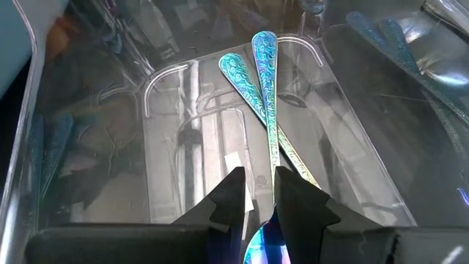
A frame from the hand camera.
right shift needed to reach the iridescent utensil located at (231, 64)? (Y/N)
N
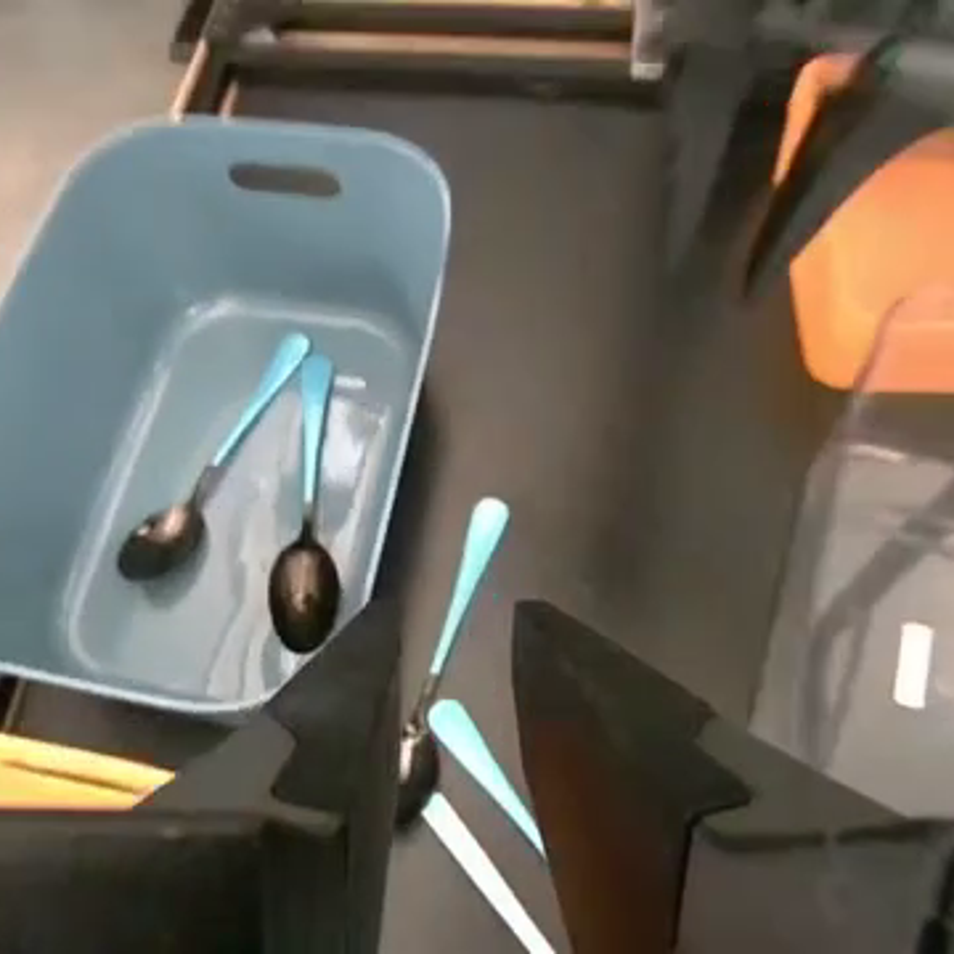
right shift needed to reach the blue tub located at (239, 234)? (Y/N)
N
